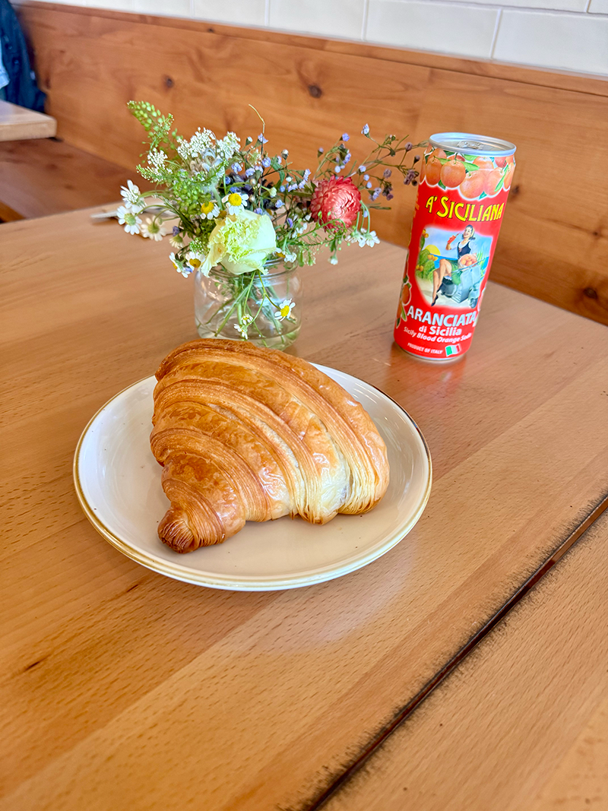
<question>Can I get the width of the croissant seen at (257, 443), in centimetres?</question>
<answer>approximately 12.1 centimetres</answer>
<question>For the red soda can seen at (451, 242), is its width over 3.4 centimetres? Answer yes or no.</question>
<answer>yes</answer>
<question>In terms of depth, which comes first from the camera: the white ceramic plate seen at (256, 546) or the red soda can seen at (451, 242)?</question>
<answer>the white ceramic plate</answer>
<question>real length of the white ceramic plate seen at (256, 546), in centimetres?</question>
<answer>approximately 17.8 centimetres</answer>
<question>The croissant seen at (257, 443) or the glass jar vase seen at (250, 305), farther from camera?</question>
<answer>the glass jar vase</answer>
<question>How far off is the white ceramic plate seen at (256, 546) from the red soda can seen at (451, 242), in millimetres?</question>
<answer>approximately 243 millimetres</answer>
